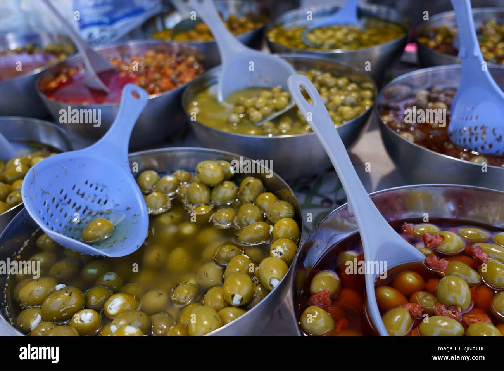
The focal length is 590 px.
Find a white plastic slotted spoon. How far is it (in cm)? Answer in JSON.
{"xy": [357, 196], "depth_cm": 48.2}
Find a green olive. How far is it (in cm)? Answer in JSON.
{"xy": [440, 326], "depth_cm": 45.1}
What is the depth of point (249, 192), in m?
0.60
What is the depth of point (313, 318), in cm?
46.4
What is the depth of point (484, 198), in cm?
53.7
